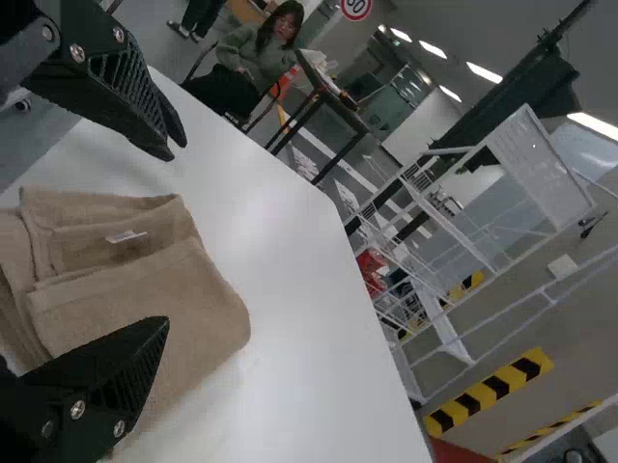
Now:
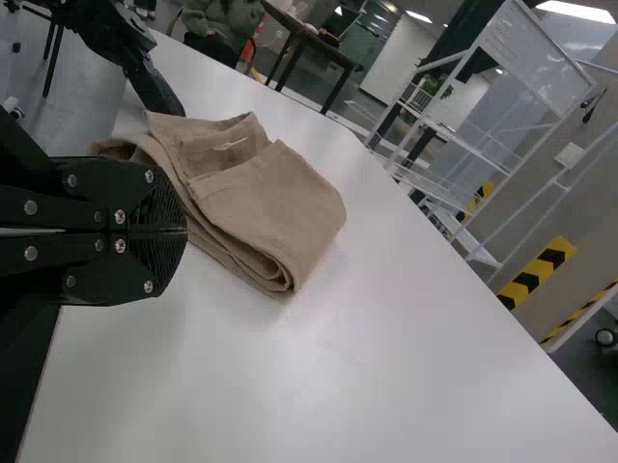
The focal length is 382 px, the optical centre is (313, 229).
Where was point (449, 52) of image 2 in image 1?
[458, 142]
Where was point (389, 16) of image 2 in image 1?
[422, 87]
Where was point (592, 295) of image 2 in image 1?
[564, 415]
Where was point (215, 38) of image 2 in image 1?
[243, 76]
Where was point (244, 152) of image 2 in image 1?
[155, 241]
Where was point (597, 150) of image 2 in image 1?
[589, 269]
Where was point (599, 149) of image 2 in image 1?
[591, 268]
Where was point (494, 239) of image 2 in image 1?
[472, 335]
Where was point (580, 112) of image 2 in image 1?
[578, 229]
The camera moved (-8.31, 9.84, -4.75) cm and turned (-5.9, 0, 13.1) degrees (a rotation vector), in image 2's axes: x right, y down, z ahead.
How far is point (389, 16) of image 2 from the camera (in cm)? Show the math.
Match in image 1: (422, 87)
Lens distortion: small
Without the rotation = (422, 87) rotated by (5.9, 0, -13.1) degrees = (386, 18)
Shift in x = 386 - 389 = -3 px, too small to triangulate
Estimated depth ≈ 847.8 cm
